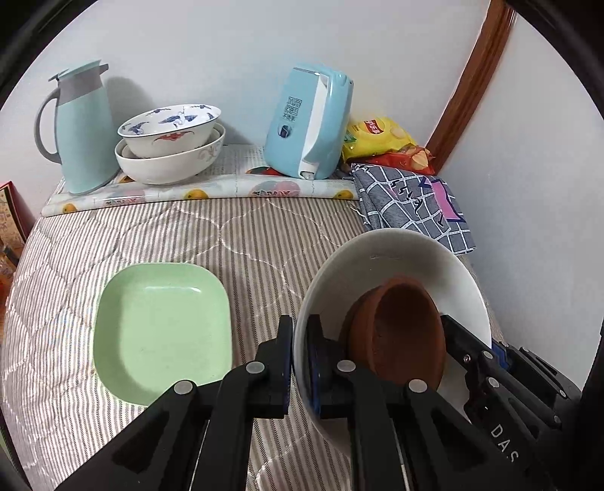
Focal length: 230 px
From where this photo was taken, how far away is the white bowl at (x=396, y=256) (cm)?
approximately 13.1 cm
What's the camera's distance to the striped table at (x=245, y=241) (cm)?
approximately 30.5 cm
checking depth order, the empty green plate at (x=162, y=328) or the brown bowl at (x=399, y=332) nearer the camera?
the brown bowl
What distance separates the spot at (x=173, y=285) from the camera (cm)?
approximately 22.4 cm
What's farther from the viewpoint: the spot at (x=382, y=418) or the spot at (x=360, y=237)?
the spot at (x=360, y=237)
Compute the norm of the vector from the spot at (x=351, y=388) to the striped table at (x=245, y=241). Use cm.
approximately 26.3 cm
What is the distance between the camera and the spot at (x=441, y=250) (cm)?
approximately 12.0 cm
